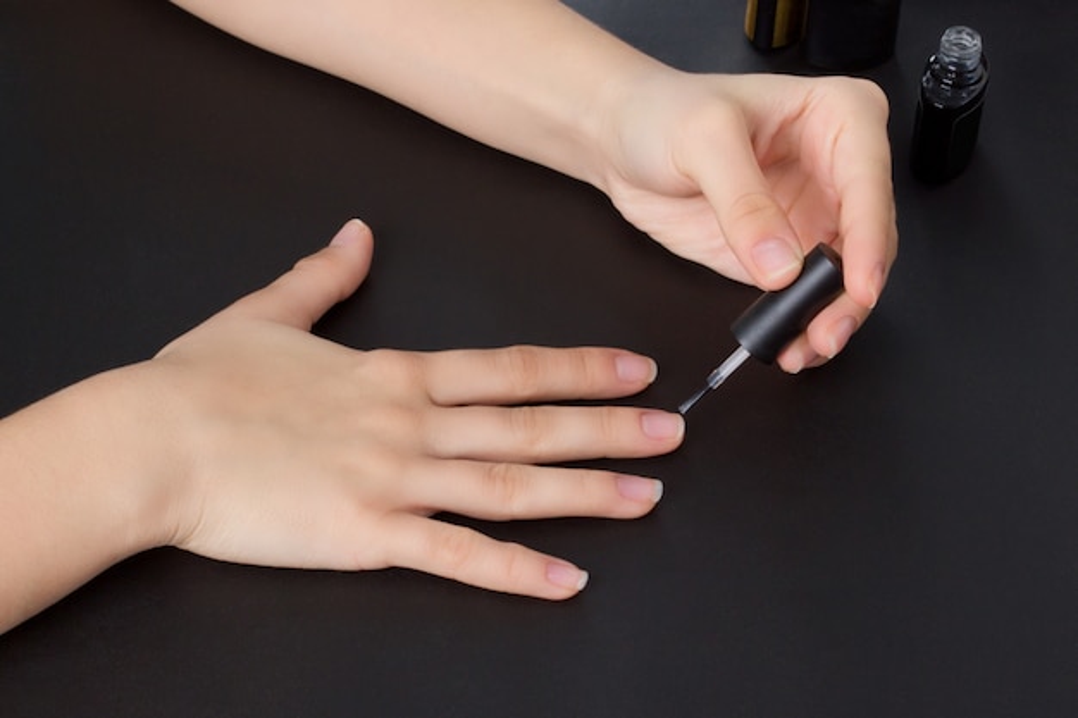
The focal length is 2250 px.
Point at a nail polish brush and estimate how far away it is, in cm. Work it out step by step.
Location: (779, 317)
Endpoints: (681, 412), (839, 257)
Size in the image = √((839 - 681)² + (412 - 257)²) = 221 px
Actual size ≈ 6.5 cm
Depth = focal length × actual size / size in the image = 2250 × 6.5 / 221 = 66.2 cm
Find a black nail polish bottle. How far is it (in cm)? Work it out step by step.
Location: (949, 107)
Endpoints: (934, 183), (966, 28)
Size in the image = √((966 - 934)² + (183 - 28)²) = 158 px
Actual size ≈ 5.1 cm
Depth = focal length × actual size / size in the image = 2250 × 5.1 / 158 = 72.6 cm
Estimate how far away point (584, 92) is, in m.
0.732
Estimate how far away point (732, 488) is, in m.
0.657
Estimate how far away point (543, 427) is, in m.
0.671
